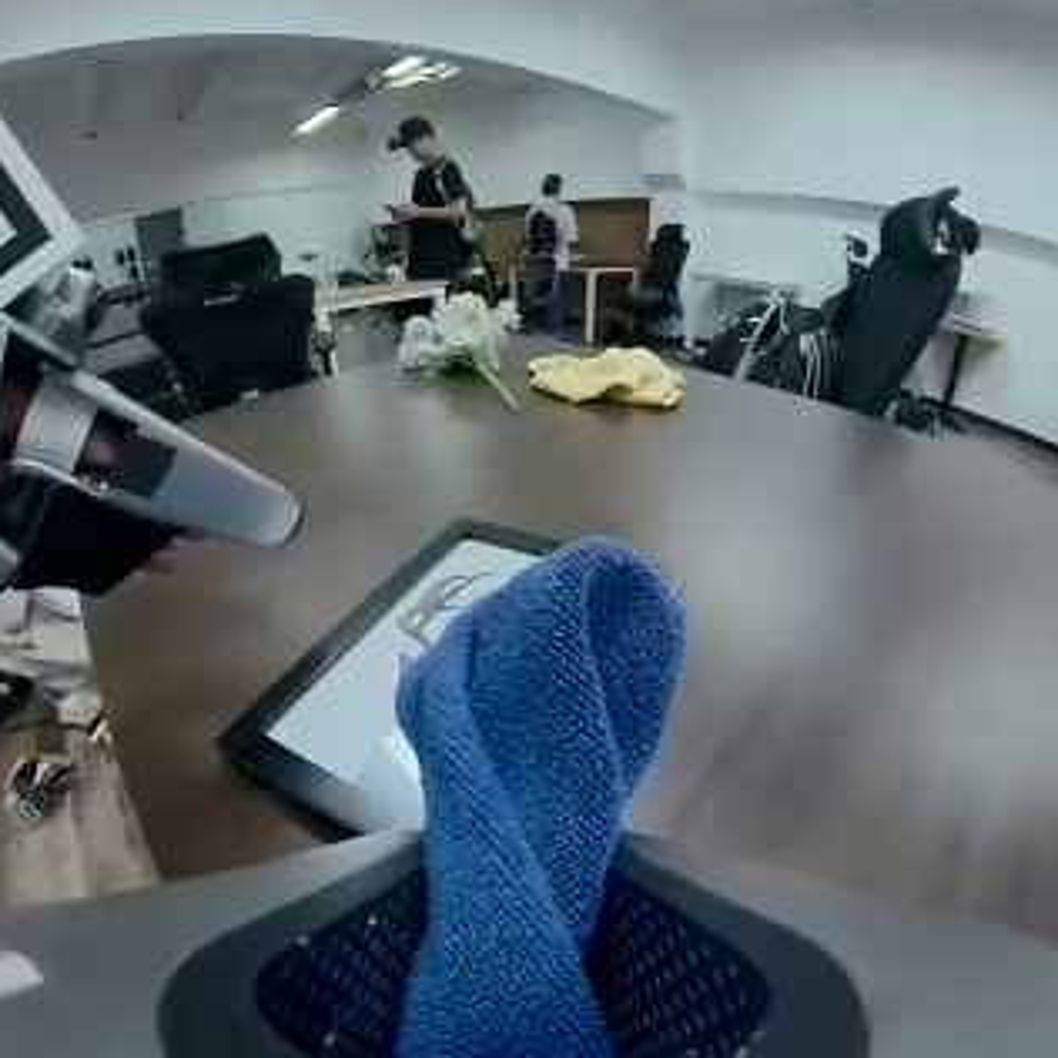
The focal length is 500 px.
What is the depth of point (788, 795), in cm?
17.8
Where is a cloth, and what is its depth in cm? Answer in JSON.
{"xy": [627, 373], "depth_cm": 55.8}
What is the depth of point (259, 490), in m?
0.177
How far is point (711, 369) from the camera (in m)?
1.063
